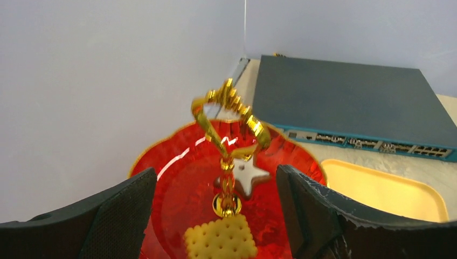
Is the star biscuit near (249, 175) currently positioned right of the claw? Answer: yes
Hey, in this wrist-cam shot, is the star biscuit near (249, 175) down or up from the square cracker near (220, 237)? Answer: up
